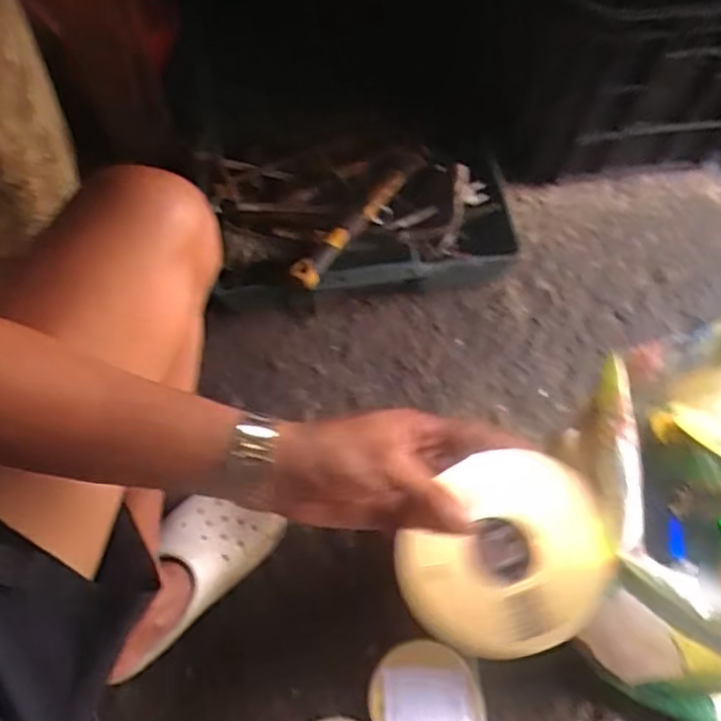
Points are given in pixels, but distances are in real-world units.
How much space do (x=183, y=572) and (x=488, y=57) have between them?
31.76 inches

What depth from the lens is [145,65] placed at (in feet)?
3.385

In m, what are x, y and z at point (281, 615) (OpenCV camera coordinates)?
(-0.090, 0.290, 0.771)

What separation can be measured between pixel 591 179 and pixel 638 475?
0.639 m

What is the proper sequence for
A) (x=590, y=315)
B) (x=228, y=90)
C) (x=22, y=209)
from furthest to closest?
(x=228, y=90) > (x=590, y=315) > (x=22, y=209)

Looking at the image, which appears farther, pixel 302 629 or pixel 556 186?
pixel 556 186

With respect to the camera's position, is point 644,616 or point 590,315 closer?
point 644,616

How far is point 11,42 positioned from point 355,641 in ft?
2.363

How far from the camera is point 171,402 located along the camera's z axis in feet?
1.378

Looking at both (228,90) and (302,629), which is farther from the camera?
(228,90)

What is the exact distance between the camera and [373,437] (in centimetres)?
40.0

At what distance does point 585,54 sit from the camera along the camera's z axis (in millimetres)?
869

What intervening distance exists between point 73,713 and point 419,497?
0.303m

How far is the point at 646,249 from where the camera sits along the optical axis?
39.79 inches

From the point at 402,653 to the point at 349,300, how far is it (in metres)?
0.446

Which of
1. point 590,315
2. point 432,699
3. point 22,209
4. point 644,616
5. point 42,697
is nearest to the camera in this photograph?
point 42,697

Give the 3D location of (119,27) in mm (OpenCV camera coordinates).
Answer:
(-342, -473, 965)

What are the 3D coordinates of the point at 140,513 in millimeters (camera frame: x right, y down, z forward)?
(-192, 134, 592)

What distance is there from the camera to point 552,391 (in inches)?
35.88

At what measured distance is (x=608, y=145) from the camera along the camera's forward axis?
0.981m

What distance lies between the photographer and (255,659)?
2.455 ft

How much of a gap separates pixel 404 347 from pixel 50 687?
1.916 feet

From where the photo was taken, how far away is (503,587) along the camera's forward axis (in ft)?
1.286
